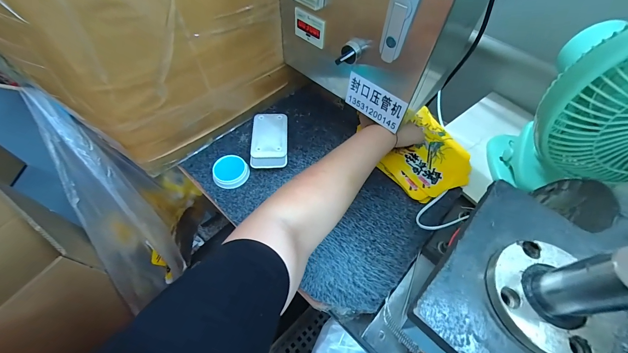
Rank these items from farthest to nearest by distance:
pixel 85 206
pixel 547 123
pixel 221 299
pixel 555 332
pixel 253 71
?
1. pixel 85 206
2. pixel 253 71
3. pixel 547 123
4. pixel 221 299
5. pixel 555 332

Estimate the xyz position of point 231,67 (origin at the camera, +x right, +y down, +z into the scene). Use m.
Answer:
(-0.130, -0.173, 0.430)

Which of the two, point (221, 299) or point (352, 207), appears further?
point (352, 207)

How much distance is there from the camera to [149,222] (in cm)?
57.0

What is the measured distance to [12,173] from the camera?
1167 mm

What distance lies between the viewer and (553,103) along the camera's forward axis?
30.5 centimetres

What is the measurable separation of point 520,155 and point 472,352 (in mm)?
461

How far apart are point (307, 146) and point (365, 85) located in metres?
0.172

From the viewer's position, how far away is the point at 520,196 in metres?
0.169

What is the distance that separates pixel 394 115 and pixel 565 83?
0.186 metres

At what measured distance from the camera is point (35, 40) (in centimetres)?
31.0

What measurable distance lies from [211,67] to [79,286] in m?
0.581

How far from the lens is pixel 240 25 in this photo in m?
0.395

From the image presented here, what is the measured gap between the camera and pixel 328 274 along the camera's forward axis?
40.0cm

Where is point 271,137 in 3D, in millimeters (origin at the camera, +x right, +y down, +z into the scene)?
(-78, -71, 497)

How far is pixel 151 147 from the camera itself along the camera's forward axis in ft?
1.446

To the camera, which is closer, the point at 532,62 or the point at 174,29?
the point at 174,29

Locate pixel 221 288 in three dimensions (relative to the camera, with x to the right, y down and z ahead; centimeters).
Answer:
(-8.6, 10.4, 25.3)

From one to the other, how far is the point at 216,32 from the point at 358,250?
14.74 inches

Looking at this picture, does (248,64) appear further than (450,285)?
Yes

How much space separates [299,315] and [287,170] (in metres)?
0.521

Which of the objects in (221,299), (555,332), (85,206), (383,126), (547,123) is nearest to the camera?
(555,332)

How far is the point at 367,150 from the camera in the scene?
0.390 meters
